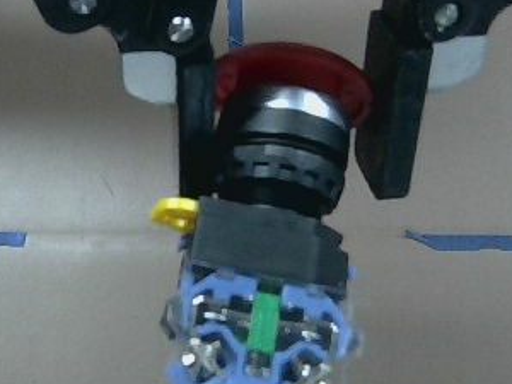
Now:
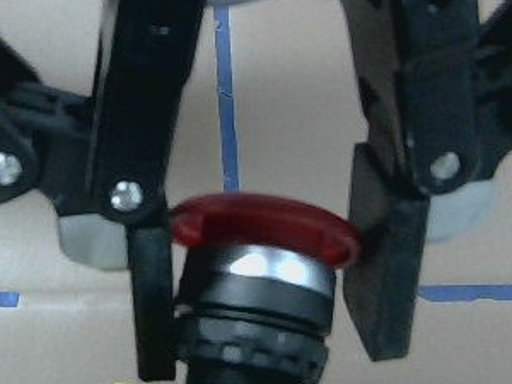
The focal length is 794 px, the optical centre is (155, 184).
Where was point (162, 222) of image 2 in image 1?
moved
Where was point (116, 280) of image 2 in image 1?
[124, 223]
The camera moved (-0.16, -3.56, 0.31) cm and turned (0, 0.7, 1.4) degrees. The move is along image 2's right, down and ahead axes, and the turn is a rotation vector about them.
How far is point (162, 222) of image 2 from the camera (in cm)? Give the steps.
In image 1: it moved, so can't triangulate
Estimated depth ≈ 14.9 cm
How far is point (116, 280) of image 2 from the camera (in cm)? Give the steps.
In image 1: (124, 223)
Lens distortion: small
Without the rotation = (124, 223) rotated by (0, -0.7, -1.4) degrees = (115, 224)
Parallax in y = 224 - 280 = -56 px
Pixels from centre = 224 - 184 = 40 px
Depth = (focal length * move down - pixels from centre * move ahead) / parallax = (794 * (-3.56) - 40 * 0.31) / (-56) = (-2826.64 - 12.4) / (-56) = -2839.04 / (-56) = 50.7 cm
